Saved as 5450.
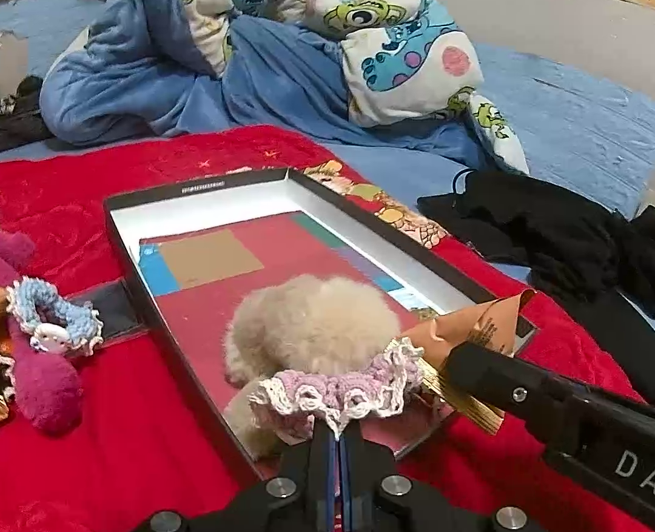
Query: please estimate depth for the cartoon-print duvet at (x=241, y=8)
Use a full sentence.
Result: The cartoon-print duvet at (x=241, y=8) has a depth from the camera of 75.2cm.
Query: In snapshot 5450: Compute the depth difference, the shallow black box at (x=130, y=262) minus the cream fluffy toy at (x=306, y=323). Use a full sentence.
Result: The front-to-back separation from the cream fluffy toy at (x=306, y=323) back to the shallow black box at (x=130, y=262) is 7.4cm.
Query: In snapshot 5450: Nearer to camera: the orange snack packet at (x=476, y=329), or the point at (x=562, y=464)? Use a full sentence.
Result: In the comparison between the orange snack packet at (x=476, y=329) and the point at (x=562, y=464), the closer to the camera is the point at (x=562, y=464).
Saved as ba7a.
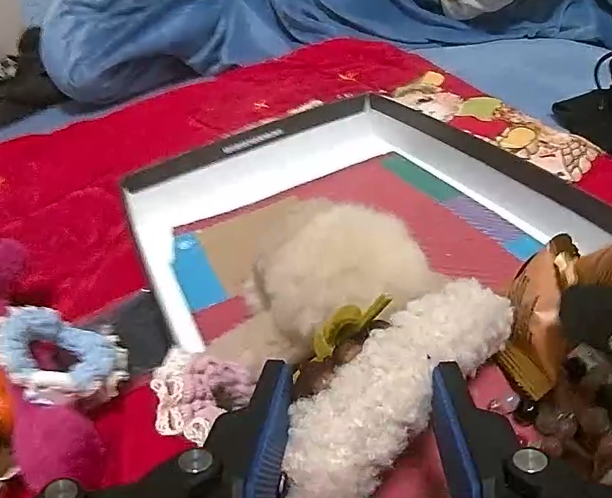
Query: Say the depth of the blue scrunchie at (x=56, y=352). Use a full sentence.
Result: The distance between the lens and the blue scrunchie at (x=56, y=352) is 19.4cm.
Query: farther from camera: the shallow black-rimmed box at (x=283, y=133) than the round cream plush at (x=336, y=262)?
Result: yes
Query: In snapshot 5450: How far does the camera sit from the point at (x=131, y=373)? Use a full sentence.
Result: The estimated depth of the point at (x=131, y=373) from the camera is 18.8cm.
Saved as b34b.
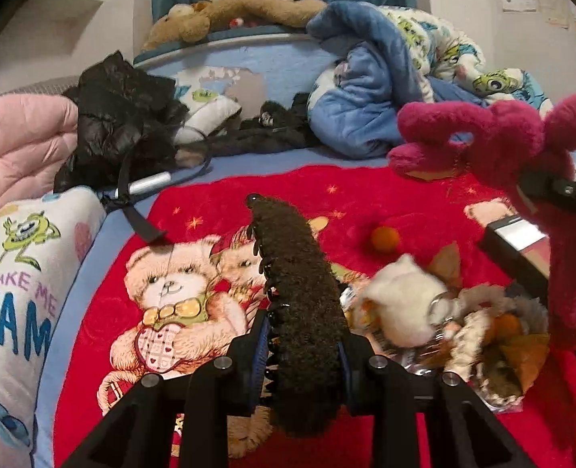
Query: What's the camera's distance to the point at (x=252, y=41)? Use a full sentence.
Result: The point at (x=252, y=41) lies at roughly 82.3cm from the camera.
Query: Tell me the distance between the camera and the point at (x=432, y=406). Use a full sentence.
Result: The distance from the camera to the point at (x=432, y=406) is 5.6cm.
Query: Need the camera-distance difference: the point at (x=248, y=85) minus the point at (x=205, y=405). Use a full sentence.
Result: The difference in camera distance, the point at (x=248, y=85) minus the point at (x=205, y=405), is 90.4cm.
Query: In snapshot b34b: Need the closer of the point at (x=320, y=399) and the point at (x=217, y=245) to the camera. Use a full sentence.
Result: The nearer to the camera, of the point at (x=320, y=399) and the point at (x=217, y=245), is the point at (x=320, y=399).
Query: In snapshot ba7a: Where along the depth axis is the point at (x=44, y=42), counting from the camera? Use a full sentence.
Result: The estimated depth of the point at (x=44, y=42) from the camera is 65.0cm.
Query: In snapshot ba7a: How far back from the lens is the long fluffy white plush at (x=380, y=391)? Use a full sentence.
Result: The long fluffy white plush at (x=380, y=391) is at a depth of 11.1cm.
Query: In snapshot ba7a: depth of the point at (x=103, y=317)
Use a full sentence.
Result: The distance between the lens and the point at (x=103, y=317) is 25.0cm.
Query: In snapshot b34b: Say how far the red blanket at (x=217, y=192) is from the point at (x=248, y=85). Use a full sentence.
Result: distance from the red blanket at (x=217, y=192) to the point at (x=248, y=85) is roughly 78.2cm
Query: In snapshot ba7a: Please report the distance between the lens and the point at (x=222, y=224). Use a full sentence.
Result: The point at (x=222, y=224) has a depth from the camera of 29.2cm.
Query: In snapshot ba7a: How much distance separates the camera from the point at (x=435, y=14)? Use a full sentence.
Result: The point at (x=435, y=14) has a depth from the camera of 72.8cm.
